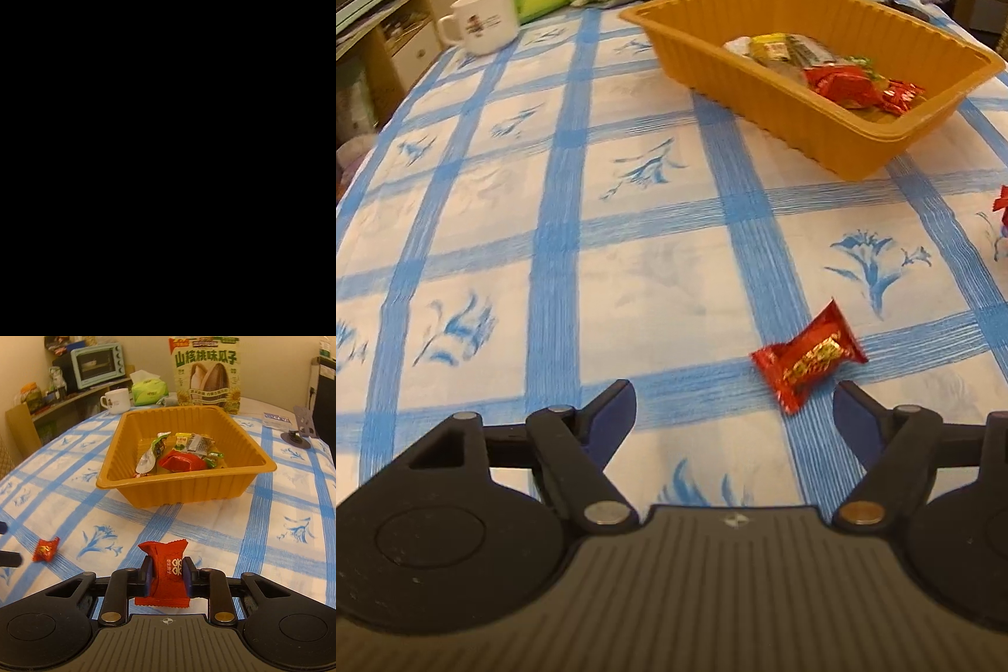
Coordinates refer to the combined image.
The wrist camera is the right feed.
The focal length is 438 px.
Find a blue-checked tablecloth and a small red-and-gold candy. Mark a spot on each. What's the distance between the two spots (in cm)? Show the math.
Blue-checked tablecloth: pixel (560, 239), depth: about 25.2 cm
Small red-and-gold candy: pixel (809, 359), depth: about 18.7 cm
Gap in the image plane: about 15.2 cm
Depth gap = 25.2 - 18.7 = 6.5 cm
Distance = sqrt(gap in the image plane^2 + depth gap^2) = sqrt(15.2^2 + 6.5^2) = 16.5 cm
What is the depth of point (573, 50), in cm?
42.4
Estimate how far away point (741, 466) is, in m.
0.175
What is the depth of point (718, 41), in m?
0.393
